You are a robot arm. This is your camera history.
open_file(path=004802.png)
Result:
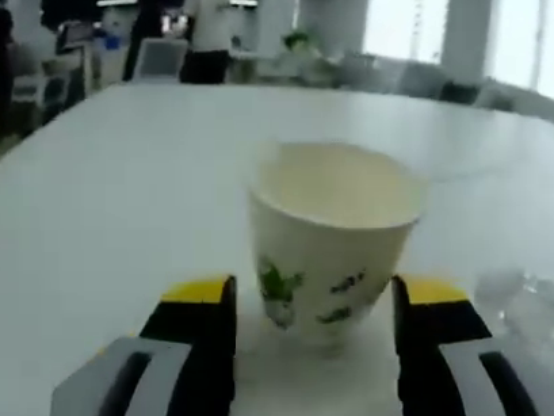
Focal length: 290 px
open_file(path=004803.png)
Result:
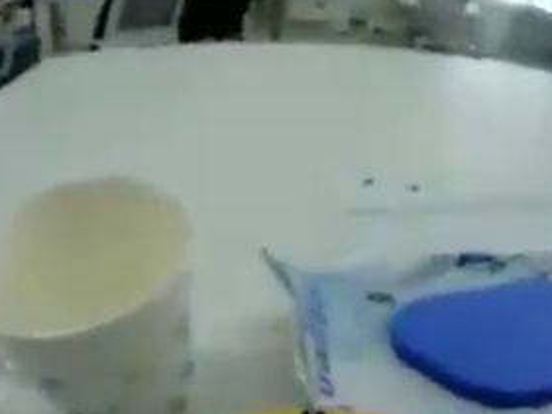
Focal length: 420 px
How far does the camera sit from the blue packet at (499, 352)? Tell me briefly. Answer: About 5.6 inches.
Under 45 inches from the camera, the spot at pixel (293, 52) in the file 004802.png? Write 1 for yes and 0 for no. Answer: 0
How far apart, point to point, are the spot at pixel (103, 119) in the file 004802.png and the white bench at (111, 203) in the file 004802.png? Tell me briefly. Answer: They're about 11.0 inches apart.
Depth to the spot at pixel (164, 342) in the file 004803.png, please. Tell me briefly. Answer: Around 4.0 inches.
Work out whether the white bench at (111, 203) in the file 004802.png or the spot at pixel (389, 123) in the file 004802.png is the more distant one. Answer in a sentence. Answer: The farther one is the spot at pixel (389, 123) in the file 004802.png.
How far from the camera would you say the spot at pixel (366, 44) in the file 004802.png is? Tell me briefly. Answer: Close to 148.5 inches.
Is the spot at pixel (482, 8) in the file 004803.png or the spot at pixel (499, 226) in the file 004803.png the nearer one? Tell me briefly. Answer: Should be the spot at pixel (499, 226) in the file 004803.png.
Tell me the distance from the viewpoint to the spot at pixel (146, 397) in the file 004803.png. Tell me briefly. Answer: Somewhere near 4.2 inches.
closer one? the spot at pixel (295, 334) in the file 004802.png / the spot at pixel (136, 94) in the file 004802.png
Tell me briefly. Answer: The spot at pixel (295, 334) in the file 004802.png.
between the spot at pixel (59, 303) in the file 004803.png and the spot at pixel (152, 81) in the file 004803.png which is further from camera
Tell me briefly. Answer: The spot at pixel (152, 81) in the file 004803.png is further.
